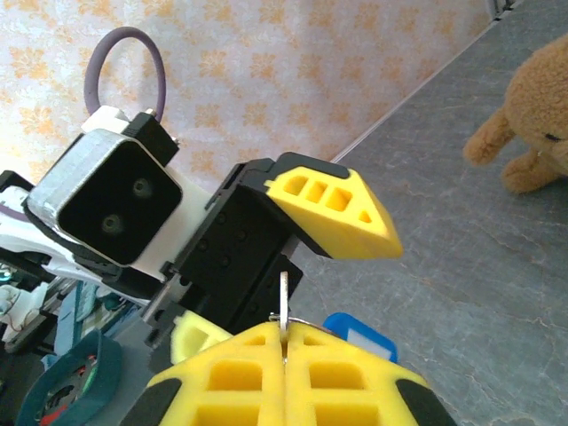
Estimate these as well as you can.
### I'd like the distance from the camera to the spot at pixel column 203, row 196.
19 centimetres

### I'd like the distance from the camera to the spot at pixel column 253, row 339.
8 centimetres

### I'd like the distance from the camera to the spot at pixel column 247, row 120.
69 centimetres

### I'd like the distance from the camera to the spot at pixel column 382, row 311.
46 centimetres

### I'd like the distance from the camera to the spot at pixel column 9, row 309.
111 centimetres

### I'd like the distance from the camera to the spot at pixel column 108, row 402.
67 centimetres

